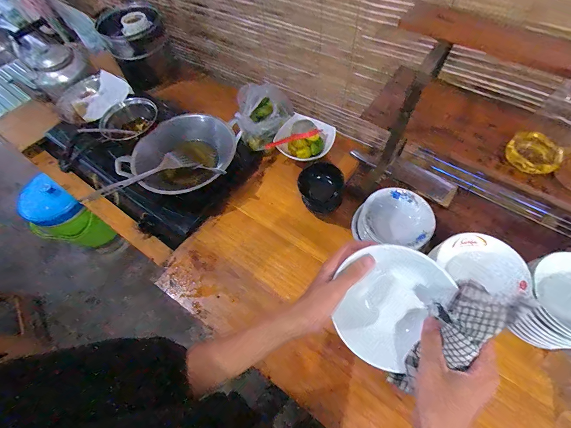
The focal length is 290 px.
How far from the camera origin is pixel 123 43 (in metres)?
0.911

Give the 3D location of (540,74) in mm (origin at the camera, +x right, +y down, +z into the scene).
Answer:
(491, -269, 556)

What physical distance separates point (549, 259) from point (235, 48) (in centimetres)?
112.0

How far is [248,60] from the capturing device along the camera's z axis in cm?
114.4

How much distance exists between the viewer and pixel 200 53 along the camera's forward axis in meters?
1.061

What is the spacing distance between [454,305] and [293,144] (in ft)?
2.108

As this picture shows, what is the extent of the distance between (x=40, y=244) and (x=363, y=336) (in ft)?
5.212

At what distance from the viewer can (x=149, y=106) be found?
2.829 feet

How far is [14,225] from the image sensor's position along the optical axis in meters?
1.291

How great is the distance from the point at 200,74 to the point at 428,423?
4.003 feet

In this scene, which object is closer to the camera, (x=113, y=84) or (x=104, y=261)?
(x=113, y=84)

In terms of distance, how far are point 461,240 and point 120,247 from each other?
1.579 m

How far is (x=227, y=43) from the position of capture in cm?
106.3

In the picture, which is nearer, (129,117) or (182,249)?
(182,249)

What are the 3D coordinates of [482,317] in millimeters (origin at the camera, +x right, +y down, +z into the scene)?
(207, 109, 303)

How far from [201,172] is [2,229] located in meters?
1.166

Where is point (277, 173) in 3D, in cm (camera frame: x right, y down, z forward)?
(-2.3, -12.1, 86.0)

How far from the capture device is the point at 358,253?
1.203 ft

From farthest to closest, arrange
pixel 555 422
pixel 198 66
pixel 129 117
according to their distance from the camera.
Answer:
1. pixel 198 66
2. pixel 129 117
3. pixel 555 422

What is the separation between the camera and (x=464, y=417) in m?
0.288

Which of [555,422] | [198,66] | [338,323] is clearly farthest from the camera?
[198,66]

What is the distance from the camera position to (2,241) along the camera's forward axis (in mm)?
1315

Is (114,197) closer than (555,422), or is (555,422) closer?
(555,422)
